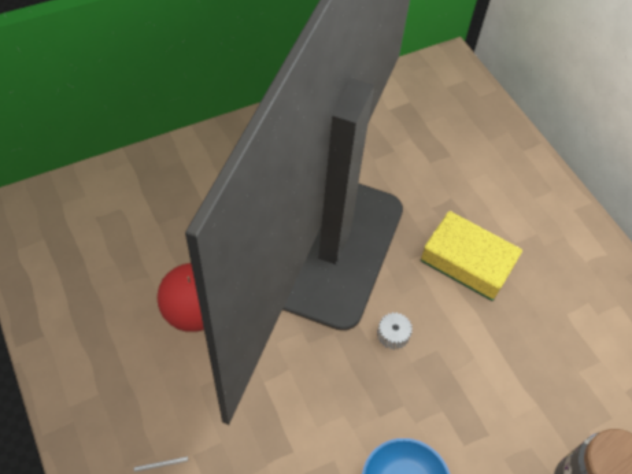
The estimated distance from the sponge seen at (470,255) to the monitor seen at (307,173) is 31.1 centimetres.
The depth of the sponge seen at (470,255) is 91.0 centimetres.
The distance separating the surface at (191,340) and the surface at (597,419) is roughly 48.8 centimetres.
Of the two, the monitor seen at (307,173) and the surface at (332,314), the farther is the surface at (332,314).
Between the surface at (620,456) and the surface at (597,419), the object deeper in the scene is the surface at (597,419).
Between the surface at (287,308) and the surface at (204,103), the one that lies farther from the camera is the surface at (204,103).
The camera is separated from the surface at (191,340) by 86.9 centimetres.
